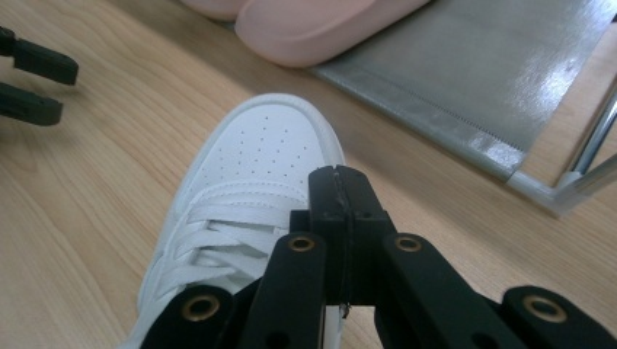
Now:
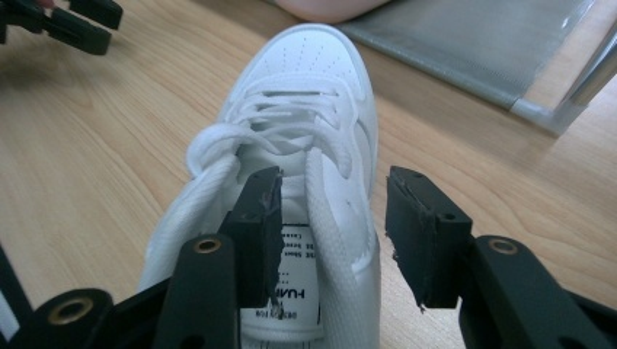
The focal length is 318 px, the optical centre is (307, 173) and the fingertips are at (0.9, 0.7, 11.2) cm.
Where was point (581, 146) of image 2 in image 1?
[583, 228]
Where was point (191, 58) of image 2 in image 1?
[150, 108]
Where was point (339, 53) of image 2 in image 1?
[307, 139]
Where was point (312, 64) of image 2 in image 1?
[272, 162]
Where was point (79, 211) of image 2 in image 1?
[17, 313]
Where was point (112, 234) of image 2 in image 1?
[54, 345]
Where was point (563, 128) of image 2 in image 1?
[565, 210]
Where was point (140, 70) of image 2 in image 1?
[94, 125]
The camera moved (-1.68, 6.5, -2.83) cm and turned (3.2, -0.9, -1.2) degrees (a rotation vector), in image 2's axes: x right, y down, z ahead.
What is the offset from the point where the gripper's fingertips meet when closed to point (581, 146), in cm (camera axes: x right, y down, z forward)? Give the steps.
Same point in image 1: (583, 228)
Lens distortion: small
With the camera's turn undone = (583, 228) rotated by (-3.2, 0.9, 1.2) degrees = (594, 253)
Disparity in y = 253 - 146 = 107 px
Pixels from centre = 253 - 173 = 80 px
Depth = (focal length * move down - pixels from centre * move ahead) / disparity = (318 * 6.5 - 80 * (-2.83)) / 107 = (2067 - (-226.4)) / 107 = 2293.4 / 107 = 21.4 cm
Right of the camera ≈ 18.6 cm
Down from the camera ≈ -1.9 cm
Offset = (right, down, depth) - fingertips = (18.6, -1.9, 21.4) - (0.9, 0.7, 11.2) = (17.7, -2.6, 10.2) cm
Between the fingers? no
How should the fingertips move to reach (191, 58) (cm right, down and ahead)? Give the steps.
Same point in image 1: (150, 108)
Lens distortion: small
With the camera's turn undone = (150, 108) rotated by (-3.2, 0.9, 1.2) degrees = (159, 124)
Disparity in y = 124 - 58 = 66 px
Pixels from centre = 124 - 173 = -49 px
Depth = (focal length * move down - pixels from centre * move ahead) / disparity = (318 * 6.5 - (-49) * (-2.83)) / 66 = (2067 - 138.67) / 66 = 1928.33 / 66 = 29.2 cm
Right of the camera ≈ -10.8 cm
Down from the camera ≈ -10.6 cm
Offset = (right, down, depth) - fingertips = (-10.8, -10.6, 29.2) - (0.9, 0.7, 11.2) = (-11.7, -11.3, 18.0) cm
Between the fingers? no
